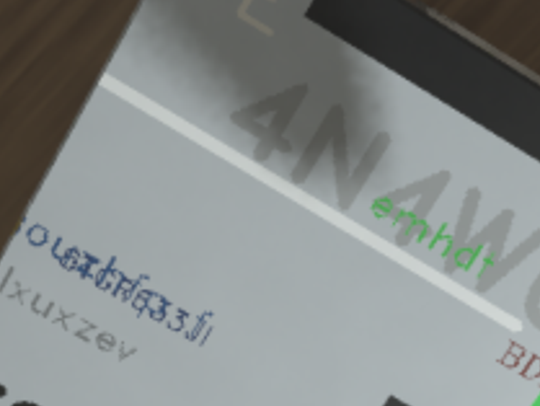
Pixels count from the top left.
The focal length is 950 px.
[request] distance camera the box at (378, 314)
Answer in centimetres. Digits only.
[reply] 15.8
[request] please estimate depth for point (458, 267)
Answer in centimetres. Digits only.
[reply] 15.4
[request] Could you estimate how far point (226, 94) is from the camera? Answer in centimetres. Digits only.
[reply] 15.3
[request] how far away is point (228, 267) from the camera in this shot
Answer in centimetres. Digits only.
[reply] 16.0
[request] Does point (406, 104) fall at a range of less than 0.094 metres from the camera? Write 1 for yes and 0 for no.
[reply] 0
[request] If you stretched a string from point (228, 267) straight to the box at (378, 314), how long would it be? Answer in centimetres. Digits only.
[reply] 2.6
